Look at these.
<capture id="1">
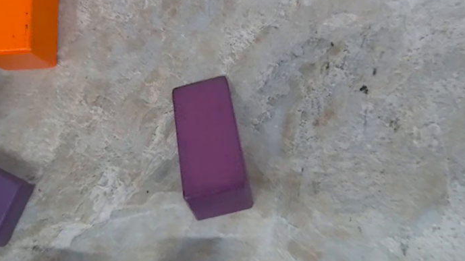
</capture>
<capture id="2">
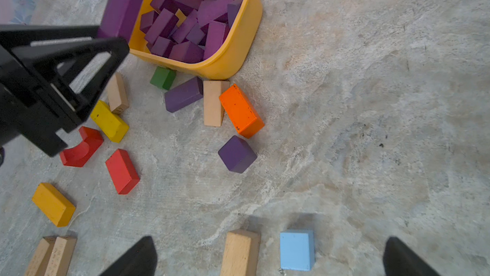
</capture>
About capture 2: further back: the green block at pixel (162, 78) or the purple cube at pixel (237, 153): the green block
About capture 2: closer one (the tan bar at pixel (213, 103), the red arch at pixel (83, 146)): the tan bar
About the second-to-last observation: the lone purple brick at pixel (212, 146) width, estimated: 3 cm
